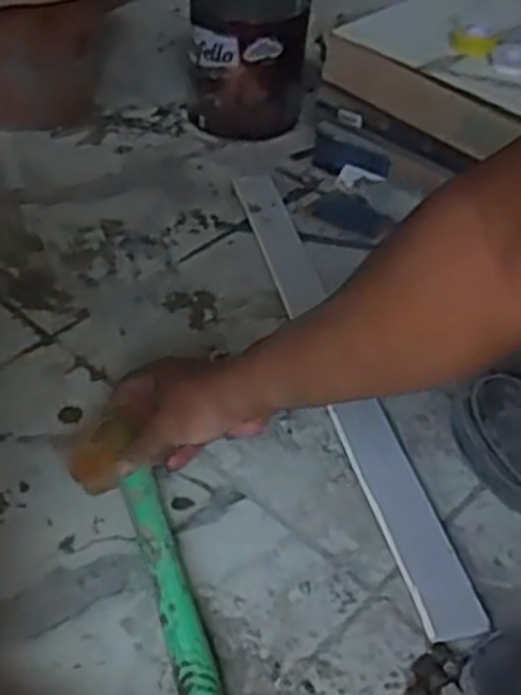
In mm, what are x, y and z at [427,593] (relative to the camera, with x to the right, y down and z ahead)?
(123, 184, 650)

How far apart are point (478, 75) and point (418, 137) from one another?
9.3 cm

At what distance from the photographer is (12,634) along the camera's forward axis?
61.0 cm

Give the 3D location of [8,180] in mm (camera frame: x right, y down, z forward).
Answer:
(-311, -205, 1053)

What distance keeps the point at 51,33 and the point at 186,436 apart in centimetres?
68.7

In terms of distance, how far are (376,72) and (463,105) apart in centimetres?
10.3

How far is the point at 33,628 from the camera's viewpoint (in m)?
0.616

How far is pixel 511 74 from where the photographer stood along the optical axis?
1.010 m

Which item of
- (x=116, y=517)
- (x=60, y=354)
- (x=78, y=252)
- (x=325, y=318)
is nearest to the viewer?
(x=325, y=318)

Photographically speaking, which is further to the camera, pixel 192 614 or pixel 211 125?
pixel 211 125

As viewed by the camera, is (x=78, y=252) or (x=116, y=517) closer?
(x=116, y=517)

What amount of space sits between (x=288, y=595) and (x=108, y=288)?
15.90 inches

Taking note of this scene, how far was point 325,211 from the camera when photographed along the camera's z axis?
1.061 metres

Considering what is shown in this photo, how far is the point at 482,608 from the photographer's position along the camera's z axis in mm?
652

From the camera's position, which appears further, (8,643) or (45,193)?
(45,193)

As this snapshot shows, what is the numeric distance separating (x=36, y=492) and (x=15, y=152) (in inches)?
21.71

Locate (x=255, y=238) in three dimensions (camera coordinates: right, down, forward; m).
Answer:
(-0.007, -0.123, 0.995)

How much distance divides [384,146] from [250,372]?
553 millimetres

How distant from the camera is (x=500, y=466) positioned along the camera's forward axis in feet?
2.425

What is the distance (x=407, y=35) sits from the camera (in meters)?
1.045

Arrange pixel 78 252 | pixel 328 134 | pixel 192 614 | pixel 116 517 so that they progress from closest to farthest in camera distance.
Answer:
pixel 192 614, pixel 116 517, pixel 78 252, pixel 328 134

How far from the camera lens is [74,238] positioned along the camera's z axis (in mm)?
977

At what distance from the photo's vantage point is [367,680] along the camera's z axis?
0.614 m
